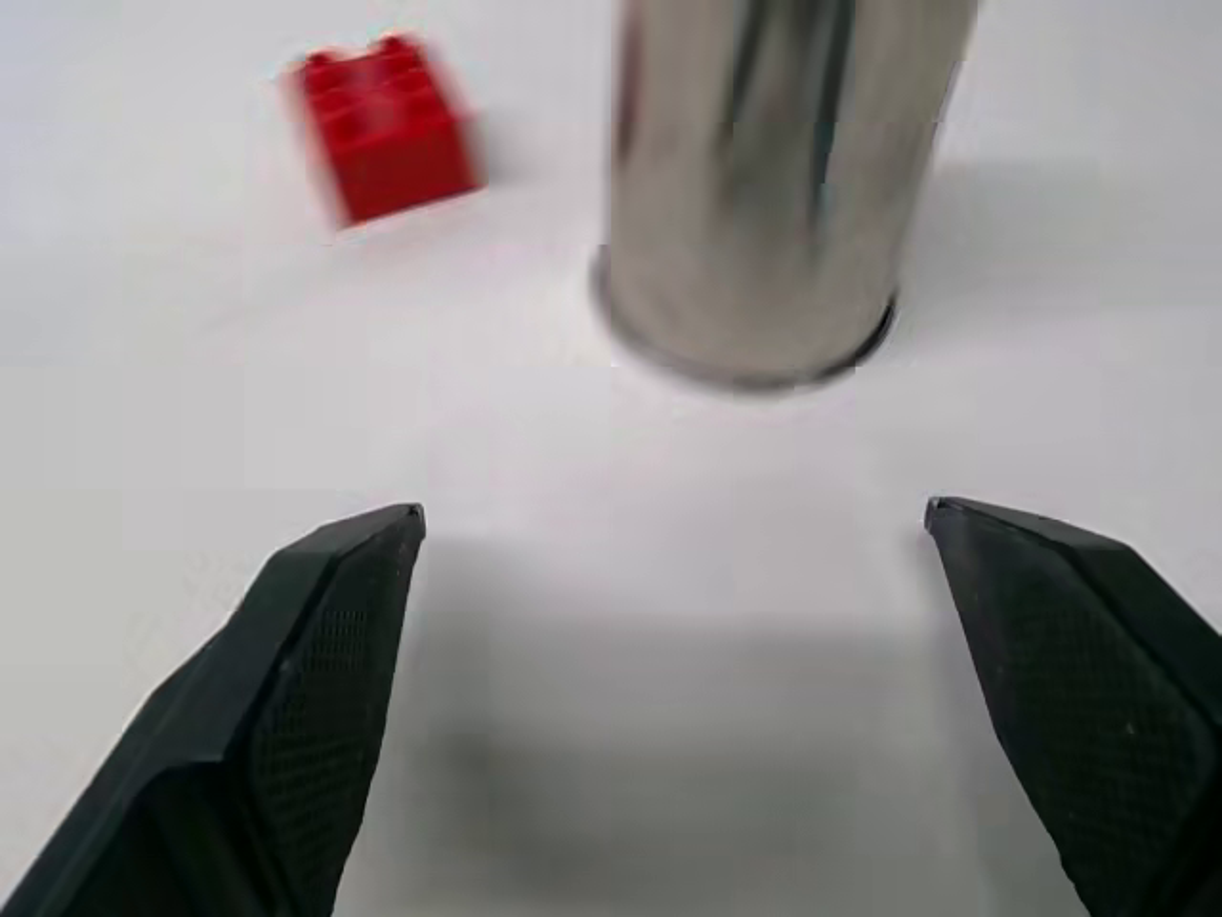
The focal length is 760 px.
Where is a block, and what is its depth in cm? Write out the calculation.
Location: (388, 127)
Endpoints: (363, 51), (409, 209)
Apparent size = √((409 − 363)² + (209 − 51)²) = 165 px
Real size ≈ 3.3 cm
Depth = focal length × real size ÷ apparent size = 760 × 3.3 ÷ 165 = 15.2 cm
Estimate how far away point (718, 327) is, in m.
0.123
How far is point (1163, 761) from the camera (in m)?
0.060
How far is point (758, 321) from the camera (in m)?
0.121
